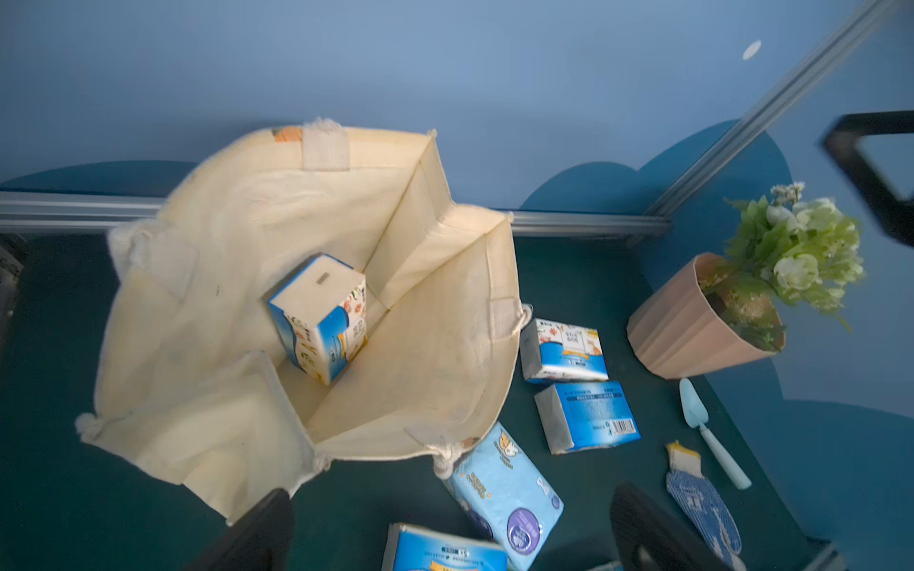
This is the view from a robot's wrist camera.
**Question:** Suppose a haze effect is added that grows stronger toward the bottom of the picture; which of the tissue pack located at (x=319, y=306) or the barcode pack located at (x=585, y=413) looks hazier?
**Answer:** the barcode pack

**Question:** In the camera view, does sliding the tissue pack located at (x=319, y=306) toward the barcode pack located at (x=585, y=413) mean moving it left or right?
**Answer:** right

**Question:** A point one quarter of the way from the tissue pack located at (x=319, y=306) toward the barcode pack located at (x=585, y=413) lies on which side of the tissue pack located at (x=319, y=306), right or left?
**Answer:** right

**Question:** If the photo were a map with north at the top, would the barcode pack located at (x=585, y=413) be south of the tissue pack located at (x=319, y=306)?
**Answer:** yes

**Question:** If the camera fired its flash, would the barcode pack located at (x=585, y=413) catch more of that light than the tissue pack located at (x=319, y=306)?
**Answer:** no

